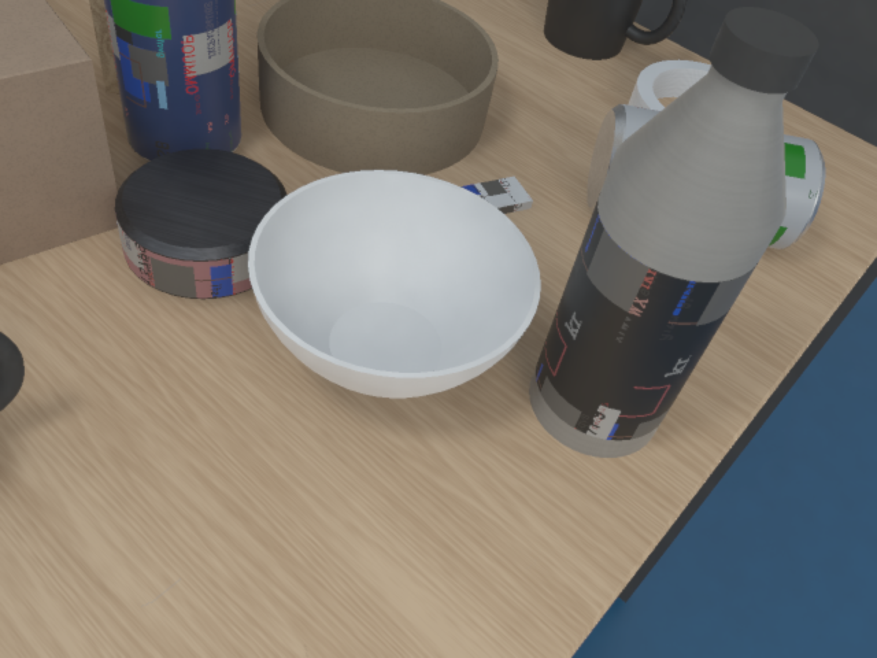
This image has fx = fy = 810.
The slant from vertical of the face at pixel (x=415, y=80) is 90 deg.
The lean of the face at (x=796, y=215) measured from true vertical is 15 deg.
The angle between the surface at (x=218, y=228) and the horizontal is 0 deg.
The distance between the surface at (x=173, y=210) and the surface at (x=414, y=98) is 214 mm.
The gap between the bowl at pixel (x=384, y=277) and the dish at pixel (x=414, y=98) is 69 mm.
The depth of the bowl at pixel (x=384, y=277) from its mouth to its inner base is 56 mm.
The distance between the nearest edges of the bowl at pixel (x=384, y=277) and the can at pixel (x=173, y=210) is 16 mm.
